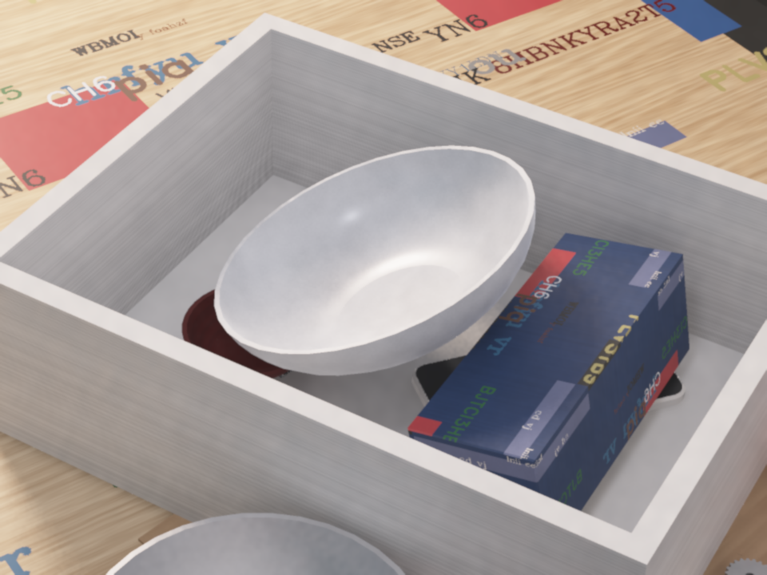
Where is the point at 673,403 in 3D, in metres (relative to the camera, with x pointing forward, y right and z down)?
(1.058, 0.171, 0.069)

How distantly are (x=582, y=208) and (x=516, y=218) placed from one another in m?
0.078

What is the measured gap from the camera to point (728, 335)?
3.591ft

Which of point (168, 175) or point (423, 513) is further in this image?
point (168, 175)

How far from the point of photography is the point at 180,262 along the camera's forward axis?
1147mm

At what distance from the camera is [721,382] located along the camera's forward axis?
1.076 meters

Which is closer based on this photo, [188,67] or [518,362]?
[518,362]

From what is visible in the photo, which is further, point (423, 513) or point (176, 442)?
point (176, 442)

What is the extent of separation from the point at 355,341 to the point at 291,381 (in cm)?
5.8

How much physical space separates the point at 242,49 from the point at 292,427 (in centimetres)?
32.4

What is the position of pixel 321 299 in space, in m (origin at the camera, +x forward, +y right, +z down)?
(1.076, -0.037, 0.007)

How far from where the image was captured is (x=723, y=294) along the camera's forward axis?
1.078 m

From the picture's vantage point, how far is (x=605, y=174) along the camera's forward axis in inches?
42.21

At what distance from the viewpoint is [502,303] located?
3.693 ft

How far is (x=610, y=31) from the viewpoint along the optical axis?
1379 mm

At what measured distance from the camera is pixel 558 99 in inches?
51.47

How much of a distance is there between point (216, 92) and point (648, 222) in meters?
0.277
